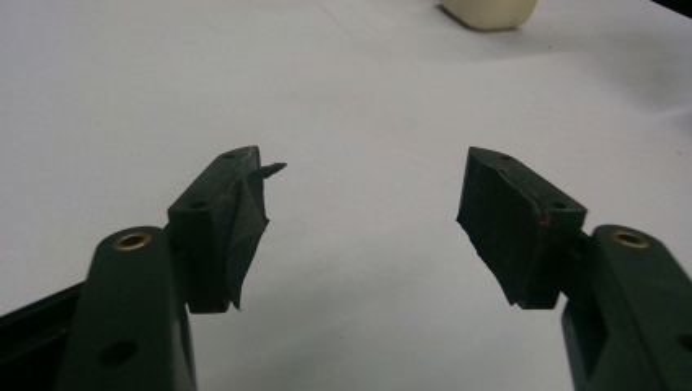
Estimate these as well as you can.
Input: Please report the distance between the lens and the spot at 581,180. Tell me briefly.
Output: The spot at 581,180 sits about 22 centimetres away.
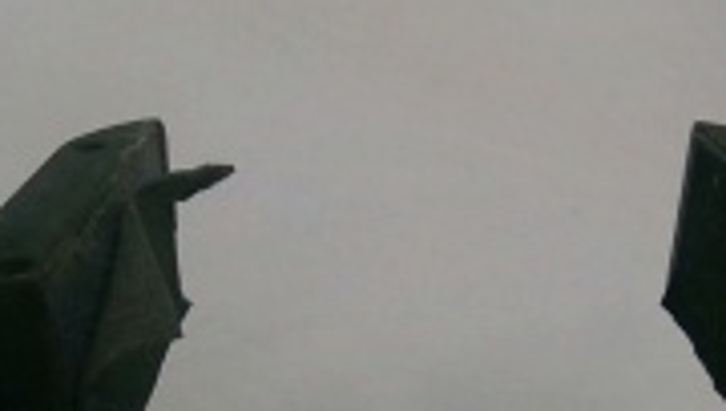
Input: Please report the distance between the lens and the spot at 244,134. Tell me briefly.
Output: The spot at 244,134 sits about 20 centimetres away.
